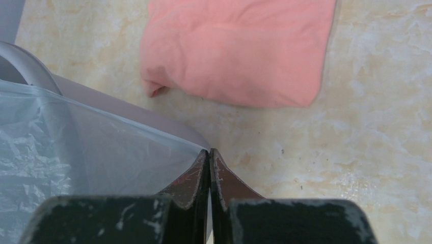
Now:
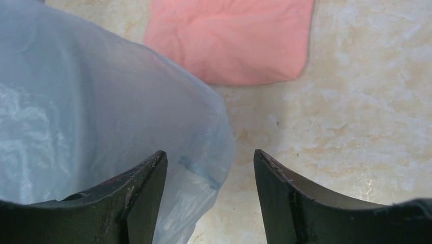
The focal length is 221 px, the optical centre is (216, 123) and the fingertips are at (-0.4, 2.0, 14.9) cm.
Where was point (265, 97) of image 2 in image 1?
[271, 122]
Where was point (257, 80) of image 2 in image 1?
[264, 102]
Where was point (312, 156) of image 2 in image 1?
[316, 191]
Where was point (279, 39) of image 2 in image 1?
[291, 61]
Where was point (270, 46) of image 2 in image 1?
[281, 67]
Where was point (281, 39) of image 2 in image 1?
[294, 62]
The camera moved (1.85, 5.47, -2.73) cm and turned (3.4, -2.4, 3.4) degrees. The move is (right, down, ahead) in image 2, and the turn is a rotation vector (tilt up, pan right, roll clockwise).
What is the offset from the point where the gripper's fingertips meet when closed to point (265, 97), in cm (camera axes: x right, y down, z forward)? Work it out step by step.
Match in image 1: (271, 122)
Lens distortion: small
Without the rotation = (271, 122) rotated by (-3.4, 2.4, -3.4) degrees = (281, 132)
Parallax in y = 132 - 97 = 35 px
Pixels from centre = 132 - 123 = 9 px
Depth = (focal length * move down - pixels from centre * move ahead) / parallax = (221 * 5.47 - 9 * (-2.73)) / 35 = (1208.87 - (-24.57)) / 35 = 1233.44 / 35 = 35.2 cm
Right of the camera = (x - centre x) * depth / focal length = (265 - 216) * 35.2 / 221 = 7.8 cm
Down from the camera = (y - centre y) * depth / focal length = (97 - 123) * 35.2 / 221 = -4.1 cm
From the fingertips = (right, down, depth) - fingertips = (7.8, -4.1, 35.2) - (-0.4, 2.0, 14.9) = (8.2, -6.1, 20.3) cm
Between the fingers? no
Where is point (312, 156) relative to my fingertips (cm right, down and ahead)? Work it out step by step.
Match in image 1: (316, 191)
Lens distortion: small
Without the rotation = (316, 191) rotated by (-3.4, 2.4, -3.4) degrees = (334, 201)
Parallax in y = 201 - 156 = 45 px
Pixels from centre = 201 - 123 = 78 px
Depth = (focal length * move down - pixels from centre * move ahead) / parallax = (221 * 5.47 - 78 * (-2.73)) / 45 = (1208.87 - (-212.94)) / 45 = 1421.81 / 45 = 31.6 cm
Right of the camera: about 13.9 cm
Down from the camera: about 4.8 cm
From the fingertips = (right, down, depth) - fingertips = (13.9, 4.8, 31.6) - (-0.4, 2.0, 14.9) = (14.3, 2.8, 16.7) cm
Between the fingers? no
